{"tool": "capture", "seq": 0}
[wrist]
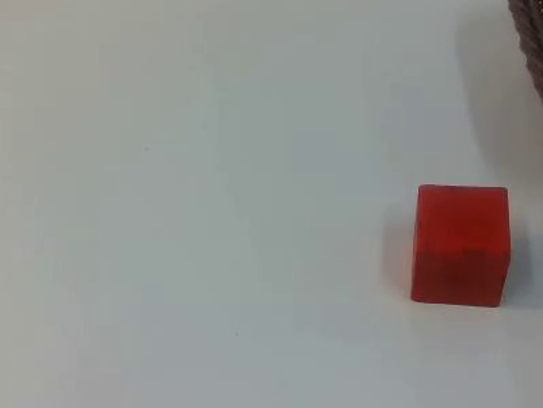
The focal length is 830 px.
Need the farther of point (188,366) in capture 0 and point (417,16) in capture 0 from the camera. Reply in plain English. Between point (188,366) in capture 0 and point (417,16) in capture 0, the one lying at greater depth is point (417,16) in capture 0.
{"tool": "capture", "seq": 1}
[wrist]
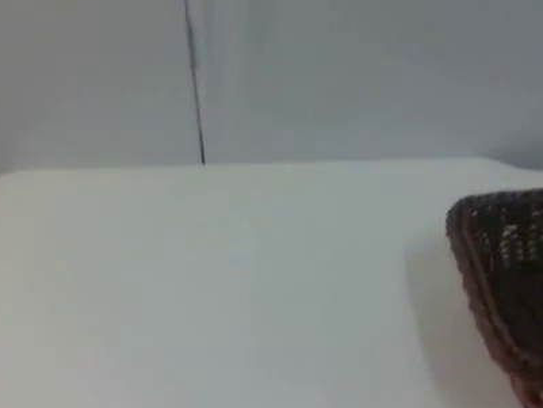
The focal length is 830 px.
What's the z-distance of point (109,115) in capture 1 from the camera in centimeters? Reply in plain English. Seen from the camera, point (109,115) in capture 1 lies at a depth of 78.6 cm.
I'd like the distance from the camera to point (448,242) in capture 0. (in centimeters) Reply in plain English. Looking through the camera, point (448,242) in capture 0 is about 44.9 cm away.
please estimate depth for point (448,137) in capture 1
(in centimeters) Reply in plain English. Point (448,137) in capture 1 has a depth from the camera of 80.0 cm.
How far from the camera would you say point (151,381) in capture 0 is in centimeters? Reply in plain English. Seen from the camera, point (151,381) in capture 0 lies at a depth of 45.5 cm.
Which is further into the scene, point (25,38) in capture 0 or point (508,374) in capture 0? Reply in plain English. Of point (25,38) in capture 0 and point (508,374) in capture 0, the more distant from the viewpoint is point (25,38) in capture 0.
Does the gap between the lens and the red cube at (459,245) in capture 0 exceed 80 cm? No
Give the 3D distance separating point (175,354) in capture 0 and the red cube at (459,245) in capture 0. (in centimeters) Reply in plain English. Point (175,354) in capture 0 and the red cube at (459,245) in capture 0 sit about 16.8 cm from each other.
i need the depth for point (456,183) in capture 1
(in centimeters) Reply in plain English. The estimated depth of point (456,183) in capture 1 from the camera is 77.5 cm.
